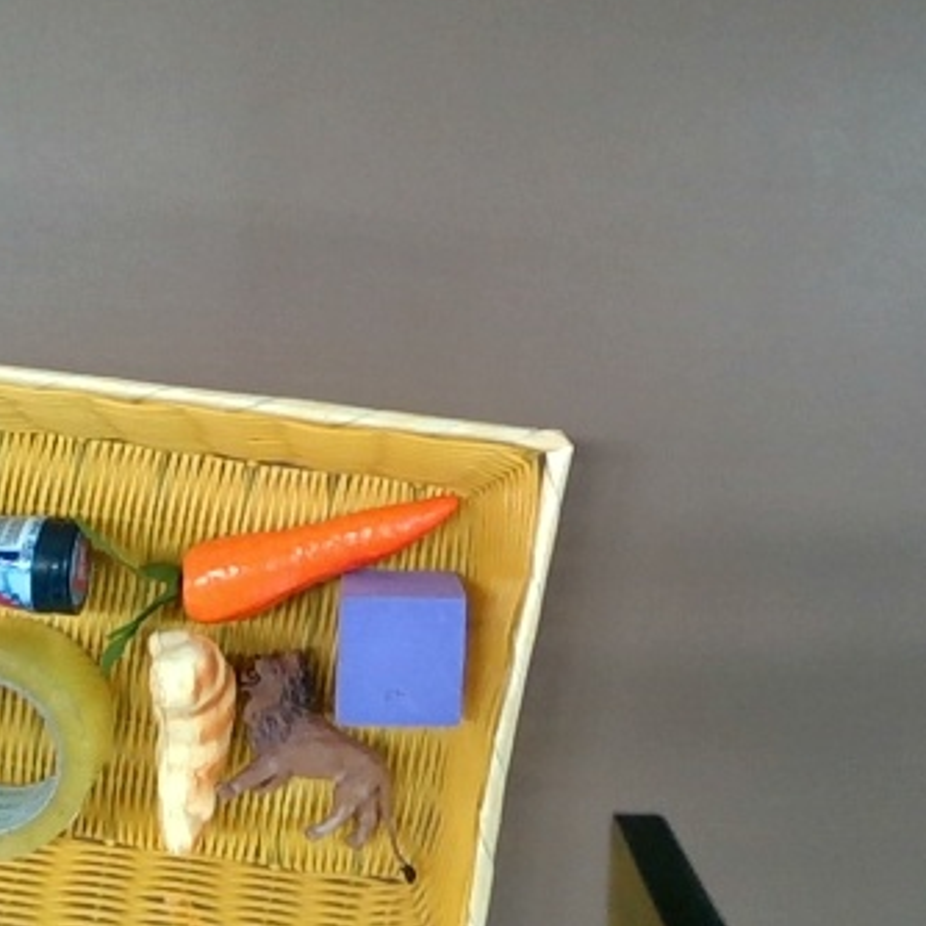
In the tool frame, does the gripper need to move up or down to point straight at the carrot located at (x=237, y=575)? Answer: down
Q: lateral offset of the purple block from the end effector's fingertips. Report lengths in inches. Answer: right 1.1 inches
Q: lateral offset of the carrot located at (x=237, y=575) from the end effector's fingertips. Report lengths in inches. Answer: left 2.1 inches
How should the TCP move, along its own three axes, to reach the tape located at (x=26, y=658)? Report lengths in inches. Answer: left 6.1 inches; down 3.3 inches; forward 13.8 inches
